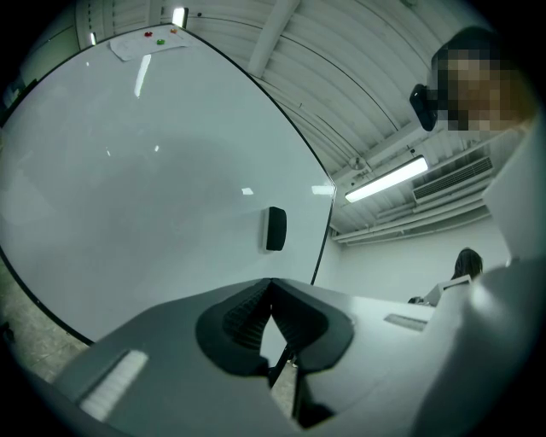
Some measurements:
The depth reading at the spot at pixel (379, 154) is one hundred eight centimetres.
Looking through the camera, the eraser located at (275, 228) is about thirty-three centimetres away.
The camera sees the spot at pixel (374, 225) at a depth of one hundred ninety-eight centimetres.
